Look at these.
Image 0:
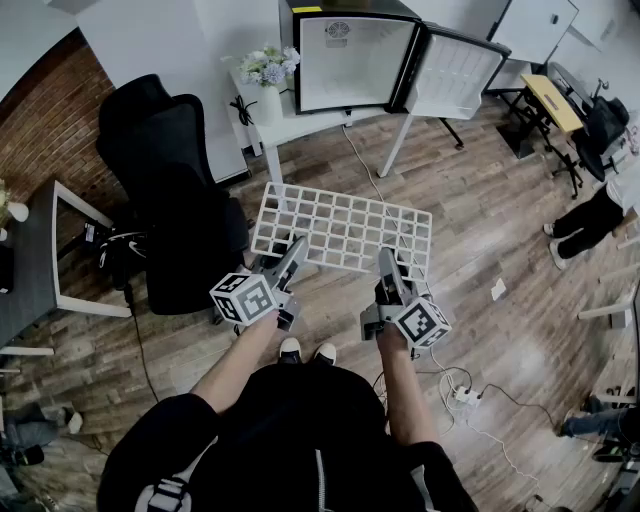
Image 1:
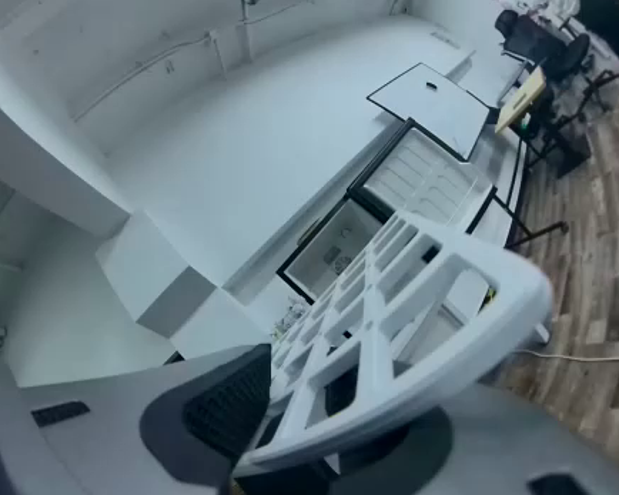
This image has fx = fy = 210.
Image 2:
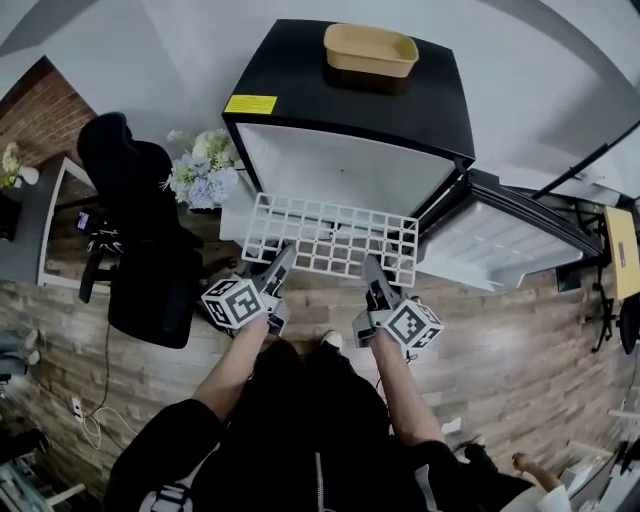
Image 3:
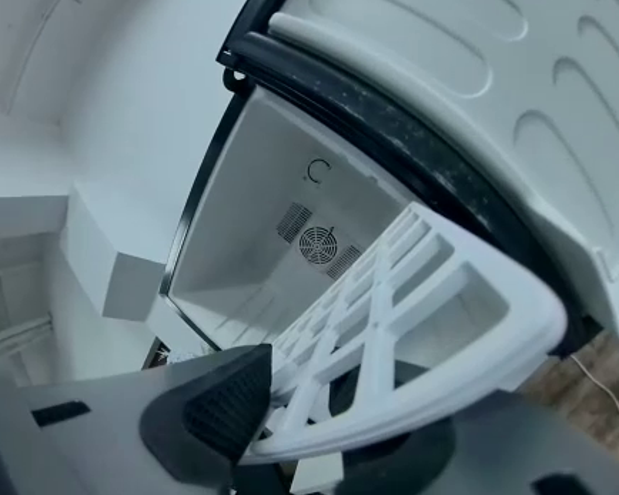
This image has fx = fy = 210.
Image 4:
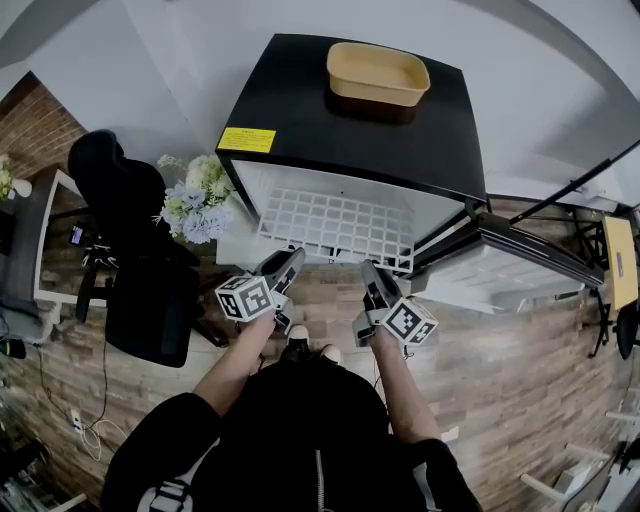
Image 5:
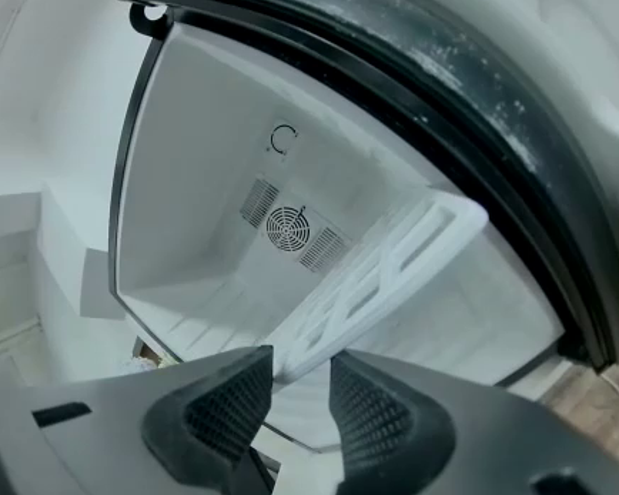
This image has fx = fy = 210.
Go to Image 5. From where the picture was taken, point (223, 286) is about forty centimetres away.
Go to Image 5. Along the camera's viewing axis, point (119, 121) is fifty-one centimetres out.
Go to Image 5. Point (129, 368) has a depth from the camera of twenty-two centimetres.
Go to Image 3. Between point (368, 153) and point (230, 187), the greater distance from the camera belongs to point (230, 187).
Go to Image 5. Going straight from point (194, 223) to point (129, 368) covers twenty-five centimetres.
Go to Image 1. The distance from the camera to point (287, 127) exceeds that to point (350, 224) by forty-six centimetres.
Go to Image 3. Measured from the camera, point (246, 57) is thirteen centimetres away.
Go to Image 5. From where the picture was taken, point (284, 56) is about ten centimetres away.
